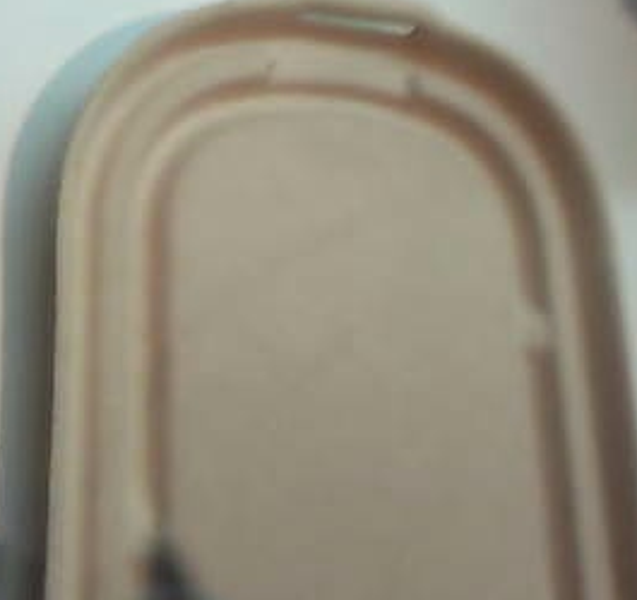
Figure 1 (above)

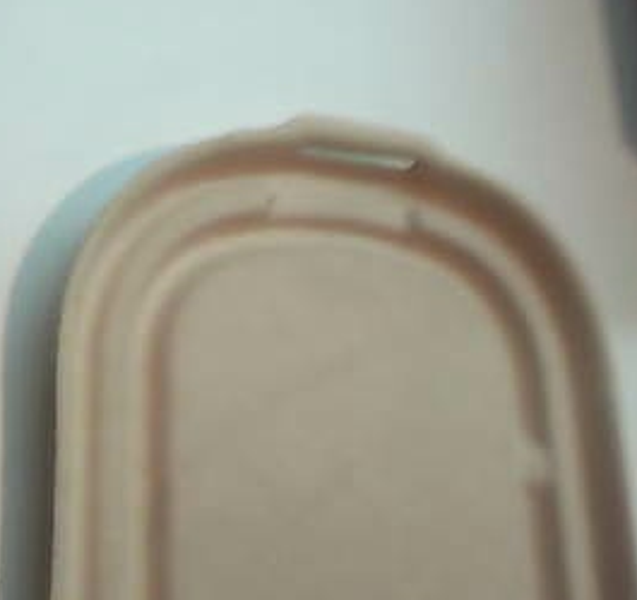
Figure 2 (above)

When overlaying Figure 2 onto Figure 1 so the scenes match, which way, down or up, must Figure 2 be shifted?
up
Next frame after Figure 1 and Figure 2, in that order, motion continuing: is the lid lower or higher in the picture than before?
lower
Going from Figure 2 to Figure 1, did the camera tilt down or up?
down
